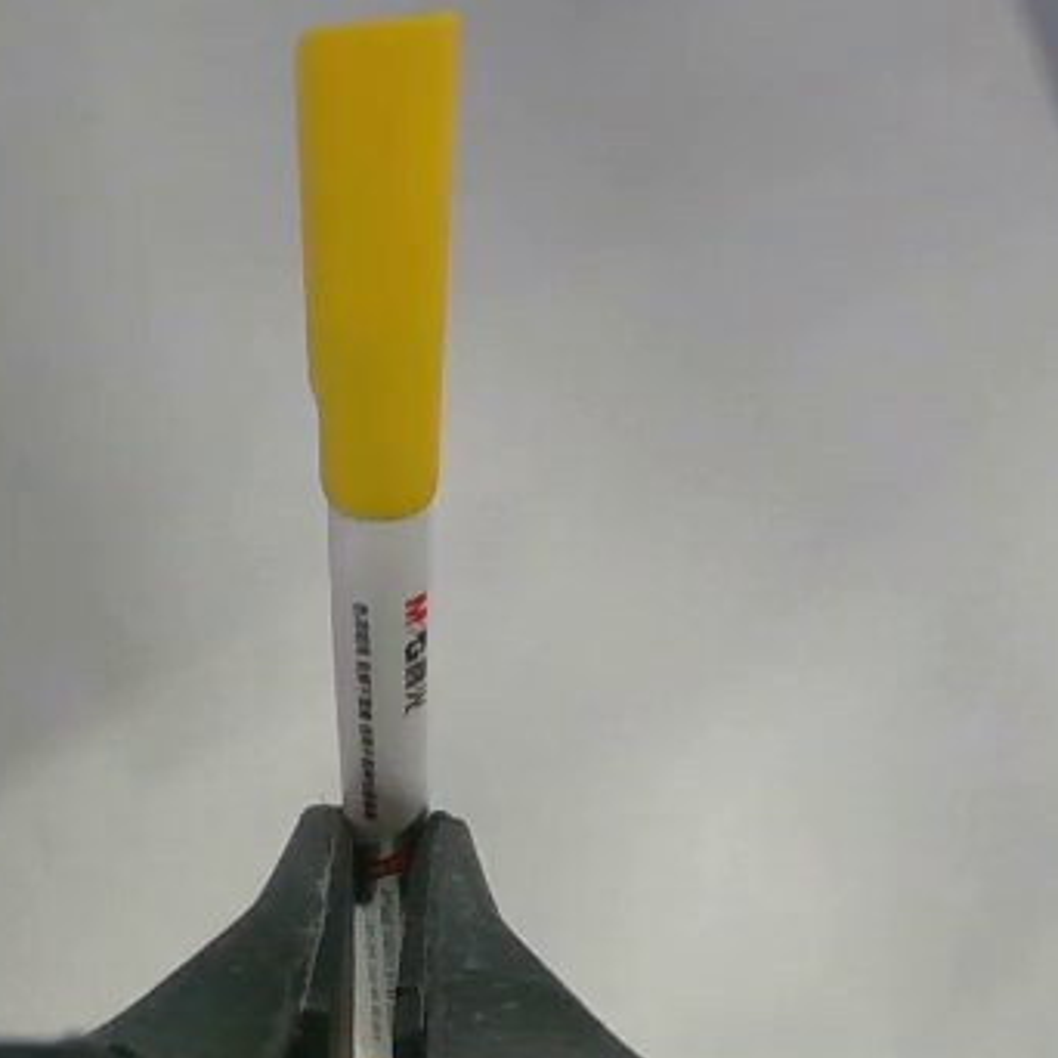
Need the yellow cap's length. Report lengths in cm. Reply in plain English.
Probably 4.1 centimeters.
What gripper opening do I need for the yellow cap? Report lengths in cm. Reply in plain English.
Probably around 1.1 centimeters.
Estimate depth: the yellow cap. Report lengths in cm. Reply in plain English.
The camera is 8.9 centimeters from the yellow cap.
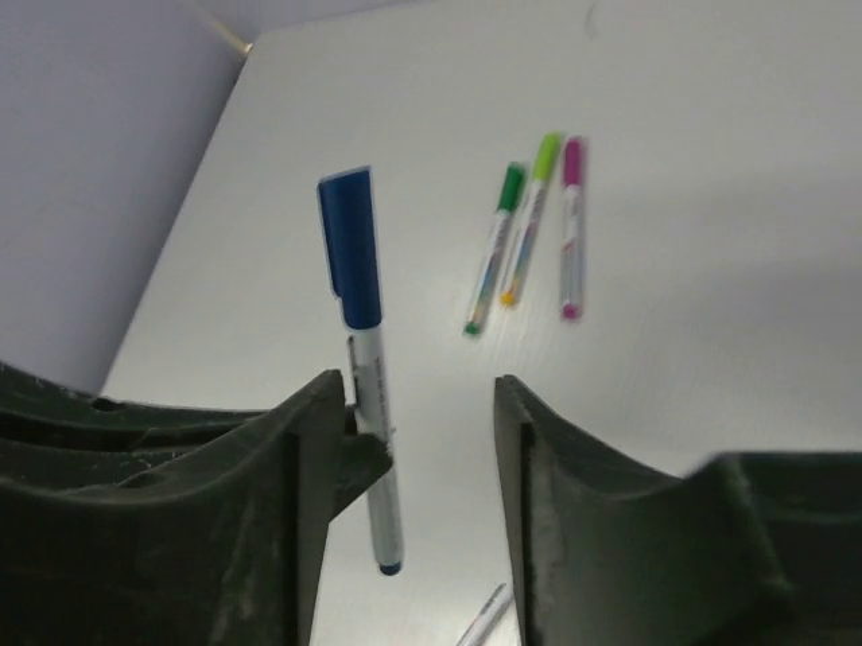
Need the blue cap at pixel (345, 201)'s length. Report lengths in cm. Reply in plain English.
Probably 4.0 centimeters.
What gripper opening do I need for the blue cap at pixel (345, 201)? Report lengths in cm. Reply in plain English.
Probably around 1.2 centimeters.
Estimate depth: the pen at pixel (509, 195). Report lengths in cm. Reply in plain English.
The camera is 41.3 centimeters from the pen at pixel (509, 195).
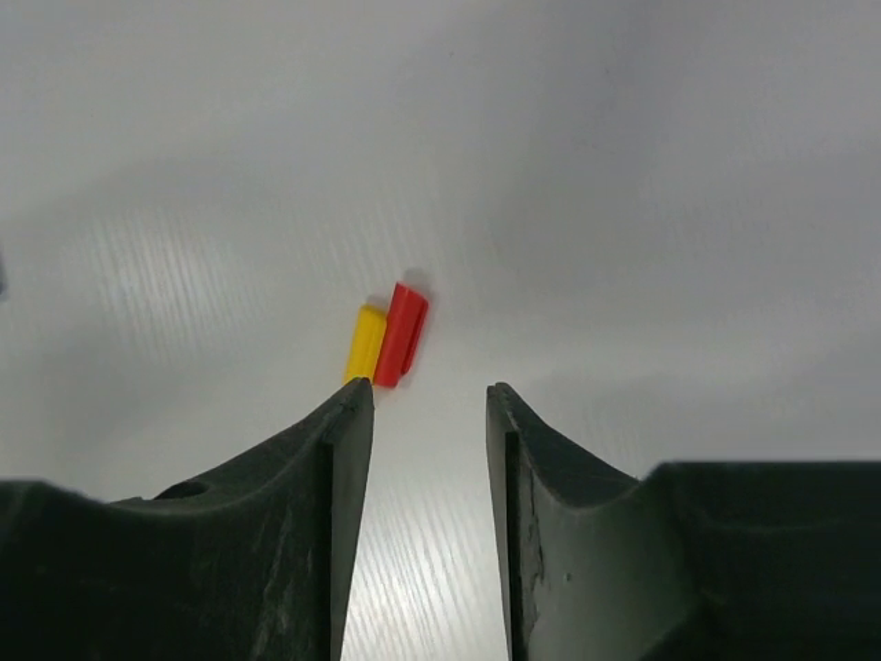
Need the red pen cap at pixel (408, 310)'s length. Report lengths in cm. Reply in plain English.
Probably 4.1 centimeters.
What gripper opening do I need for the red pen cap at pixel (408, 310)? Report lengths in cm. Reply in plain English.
Probably around 1.3 centimeters.
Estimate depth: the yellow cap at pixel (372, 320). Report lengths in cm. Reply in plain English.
The camera is 21.4 centimeters from the yellow cap at pixel (372, 320).
